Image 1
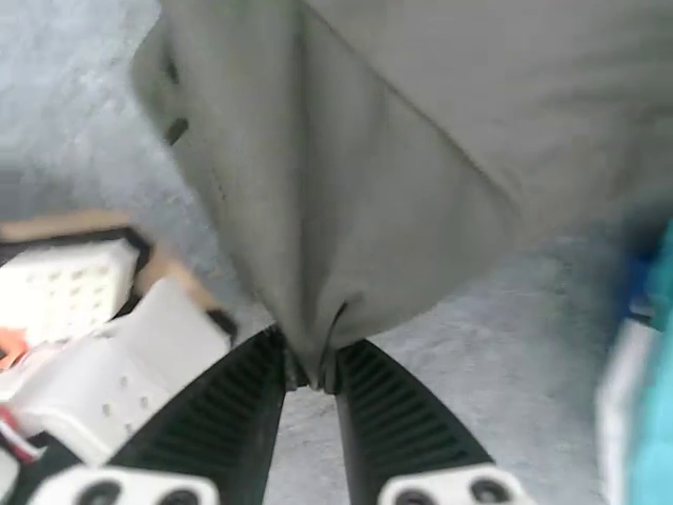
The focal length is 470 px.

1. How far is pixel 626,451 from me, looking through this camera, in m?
Around 0.192 m
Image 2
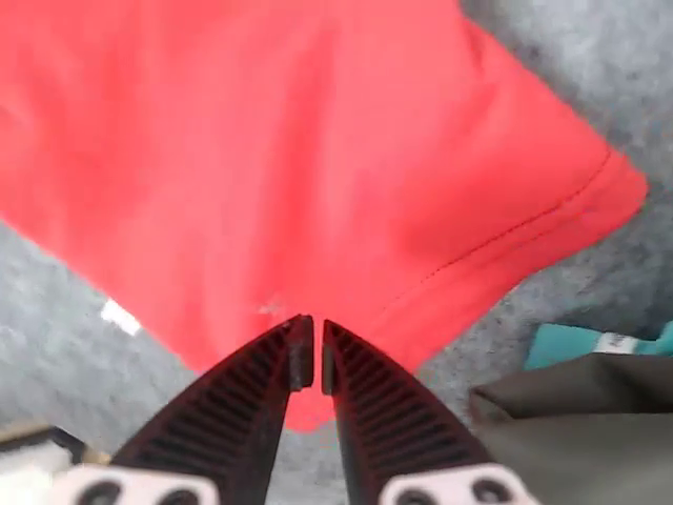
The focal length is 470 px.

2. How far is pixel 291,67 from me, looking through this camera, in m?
Around 0.143 m
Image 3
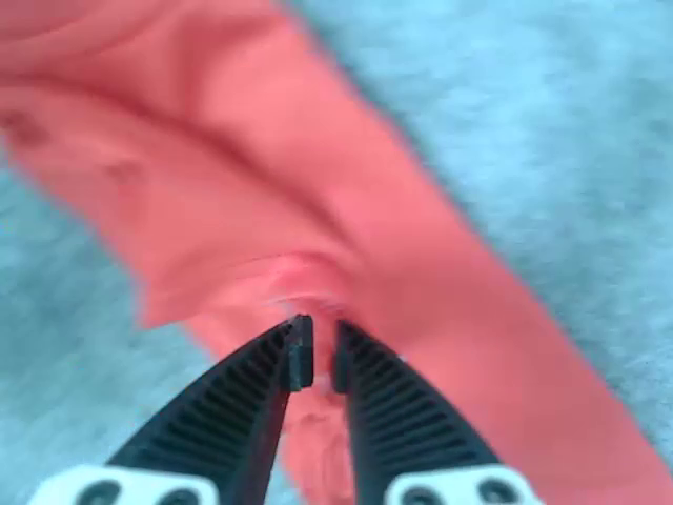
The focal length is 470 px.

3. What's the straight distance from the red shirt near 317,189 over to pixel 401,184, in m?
Around 0.028 m
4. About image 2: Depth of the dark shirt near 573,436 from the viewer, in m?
Around 0.129 m
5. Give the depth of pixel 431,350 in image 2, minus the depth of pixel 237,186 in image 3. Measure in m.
0.027 m
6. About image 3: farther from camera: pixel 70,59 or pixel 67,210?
Pixel 67,210
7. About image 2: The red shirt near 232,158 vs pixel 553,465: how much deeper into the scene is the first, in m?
Around 0.031 m
